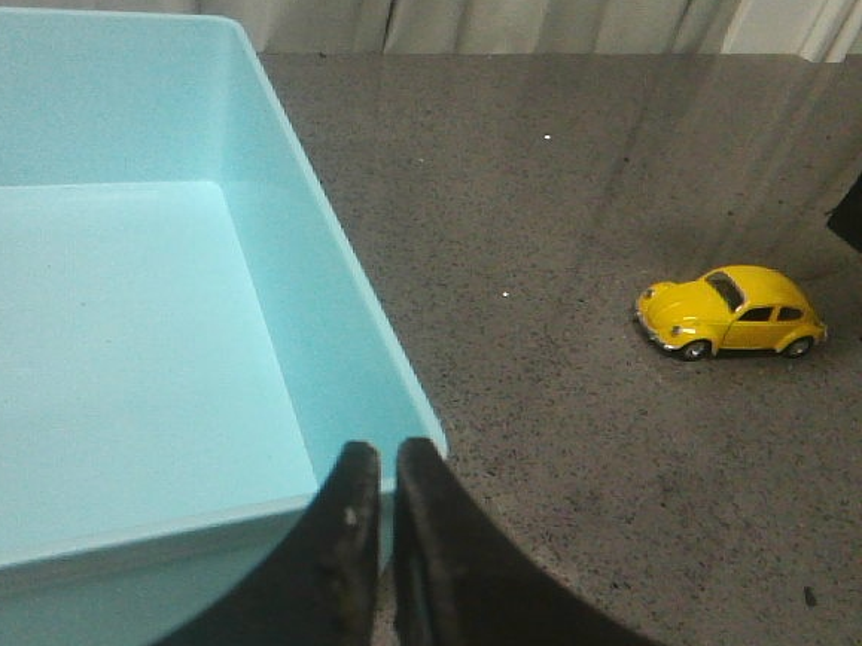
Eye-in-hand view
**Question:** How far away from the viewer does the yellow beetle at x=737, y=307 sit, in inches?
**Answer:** ~16.2 in

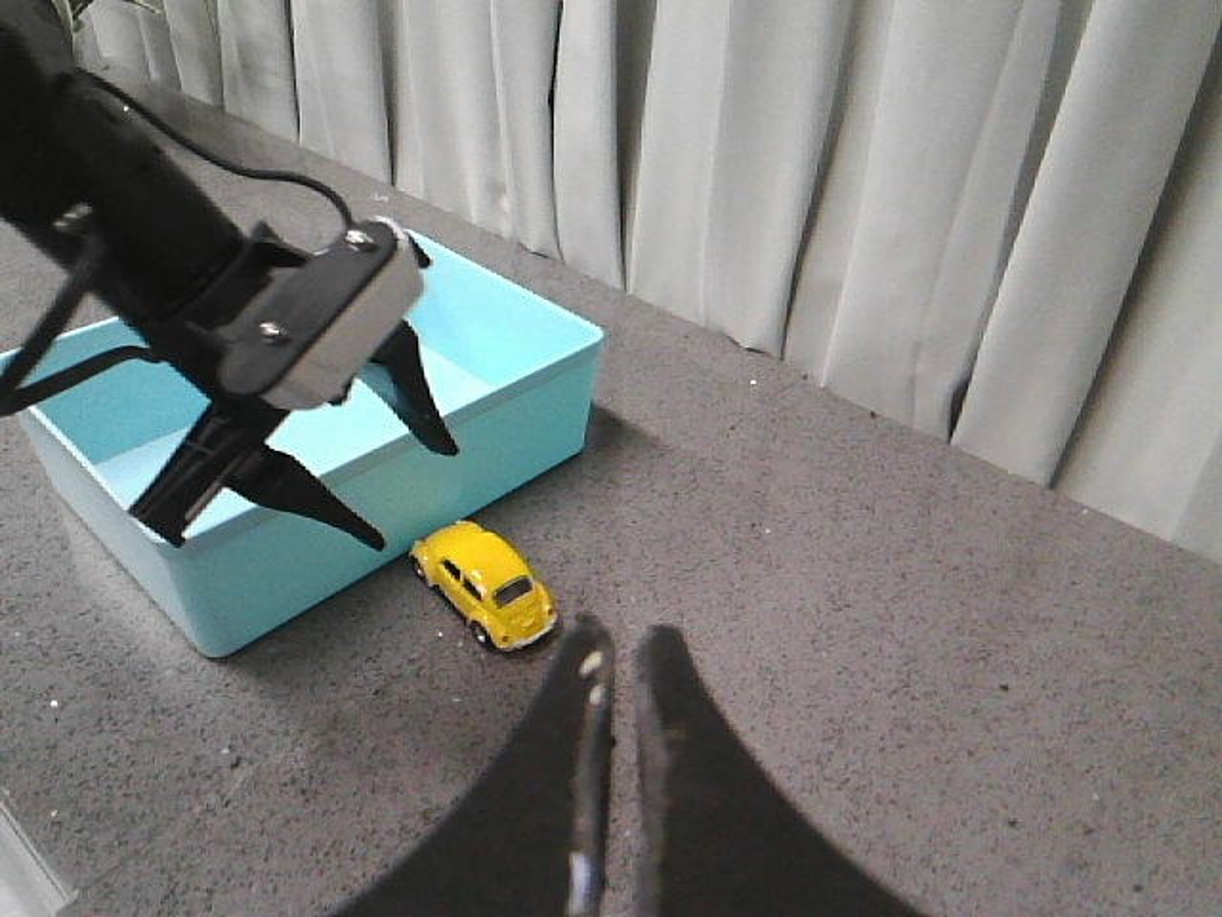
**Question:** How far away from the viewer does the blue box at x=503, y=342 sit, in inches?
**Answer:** ~28.5 in

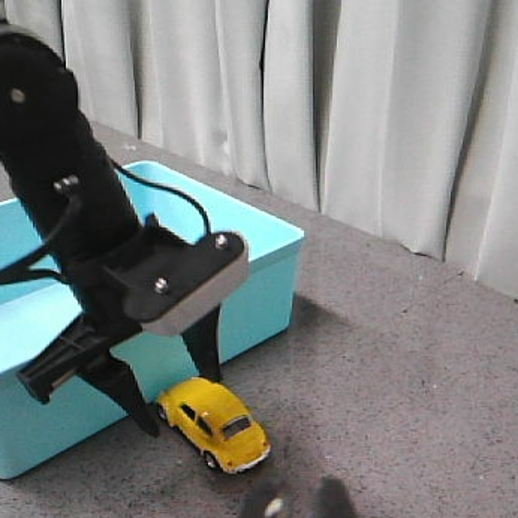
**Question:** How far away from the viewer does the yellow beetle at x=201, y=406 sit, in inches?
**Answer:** ~21.6 in

